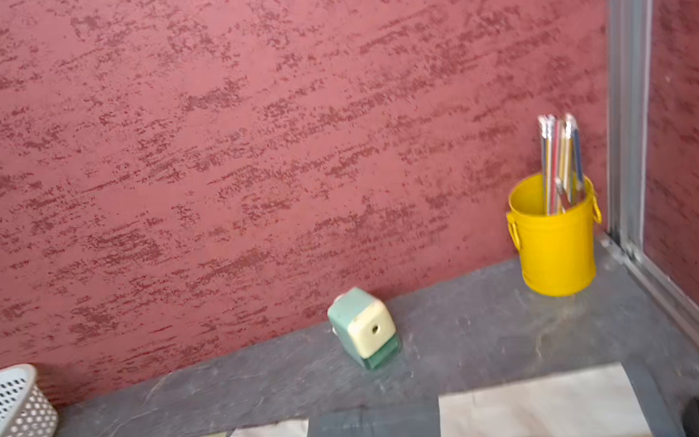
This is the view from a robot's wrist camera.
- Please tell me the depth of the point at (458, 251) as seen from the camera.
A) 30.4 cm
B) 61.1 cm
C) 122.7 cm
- B)
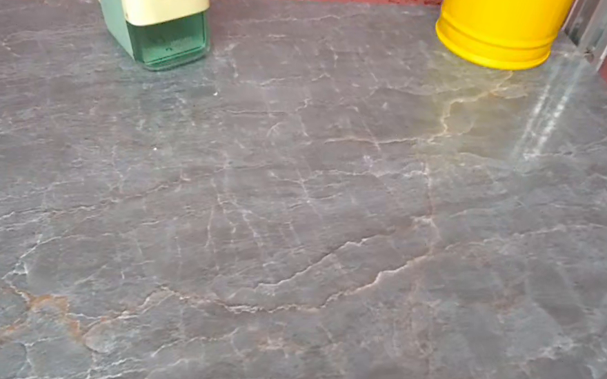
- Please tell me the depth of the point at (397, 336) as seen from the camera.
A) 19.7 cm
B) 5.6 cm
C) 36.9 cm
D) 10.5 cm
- A)
